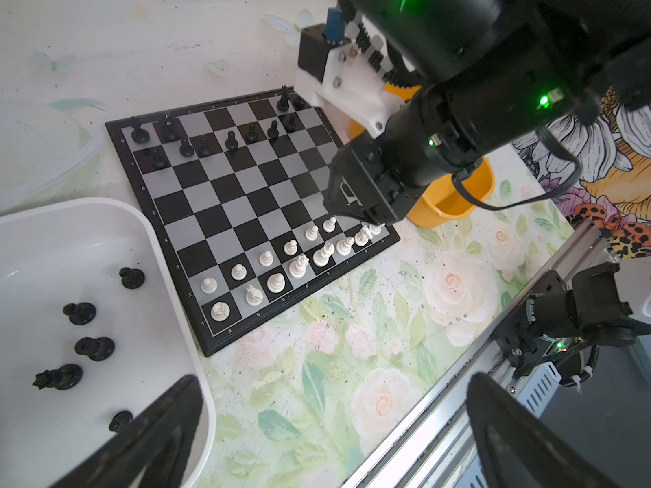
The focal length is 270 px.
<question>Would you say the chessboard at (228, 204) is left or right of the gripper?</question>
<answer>left</answer>
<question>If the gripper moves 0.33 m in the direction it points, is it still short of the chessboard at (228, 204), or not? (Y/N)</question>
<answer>N</answer>
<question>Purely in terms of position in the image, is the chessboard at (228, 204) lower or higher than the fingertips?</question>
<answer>higher</answer>
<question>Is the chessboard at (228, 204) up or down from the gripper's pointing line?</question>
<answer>down</answer>
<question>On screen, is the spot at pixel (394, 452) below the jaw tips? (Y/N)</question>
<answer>Y</answer>
